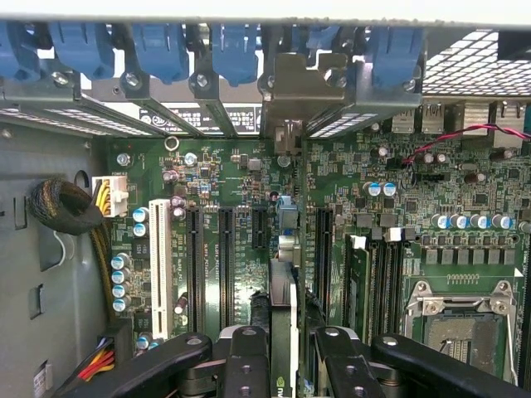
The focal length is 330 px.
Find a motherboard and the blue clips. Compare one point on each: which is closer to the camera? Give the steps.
Motherboard: at (232, 166), depth ≈ 20.5 cm
Blue clips: at (236, 49), depth ≈ 8.2 cm
Compare the depths: 8.2 < 20.5
Closer to the camera: blue clips
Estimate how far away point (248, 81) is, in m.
0.09
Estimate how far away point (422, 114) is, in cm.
19.0
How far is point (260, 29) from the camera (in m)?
0.09
